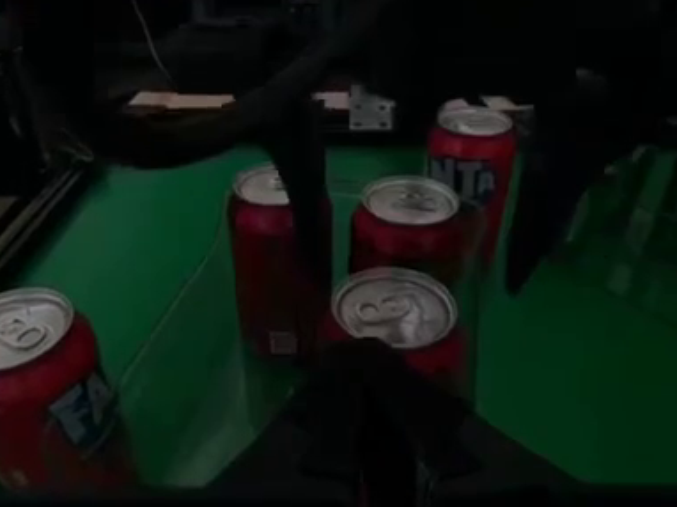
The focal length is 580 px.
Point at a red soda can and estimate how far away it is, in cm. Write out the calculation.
Location: (408, 226)
Endpoints: (352, 220), (468, 235)
Span in the image = √((468 - 352)² + (235 - 220)²) = 117 px
True span ≈ 6.5 cm
Depth = focal length × true span / span in the image = 580 × 6.5 / 117 = 32.2 cm
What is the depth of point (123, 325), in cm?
44.6
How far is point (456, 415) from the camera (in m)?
0.07
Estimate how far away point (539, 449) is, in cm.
34.3
